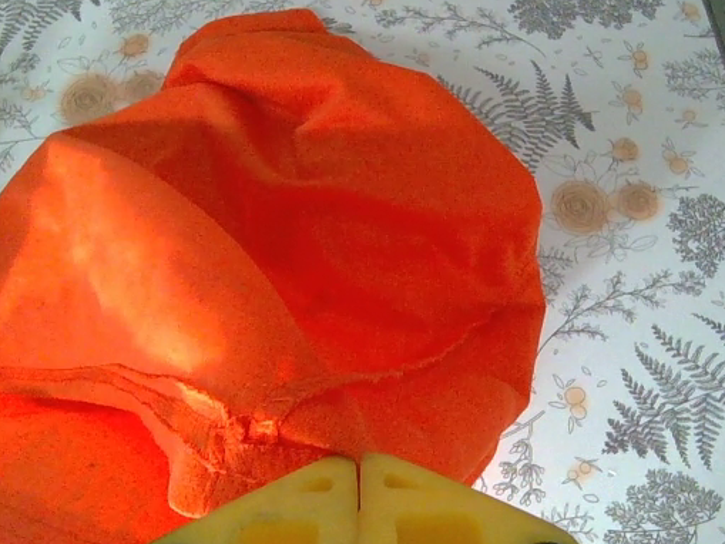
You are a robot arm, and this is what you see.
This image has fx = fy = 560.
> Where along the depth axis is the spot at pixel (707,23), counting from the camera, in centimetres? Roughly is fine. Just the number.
43
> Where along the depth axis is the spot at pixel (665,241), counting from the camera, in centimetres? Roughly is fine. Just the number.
38
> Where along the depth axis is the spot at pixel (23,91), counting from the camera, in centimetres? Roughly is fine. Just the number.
41
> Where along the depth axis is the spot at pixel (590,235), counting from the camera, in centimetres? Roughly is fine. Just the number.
38
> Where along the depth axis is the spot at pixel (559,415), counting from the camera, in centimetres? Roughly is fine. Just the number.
35
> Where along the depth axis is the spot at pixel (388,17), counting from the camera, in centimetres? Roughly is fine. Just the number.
43
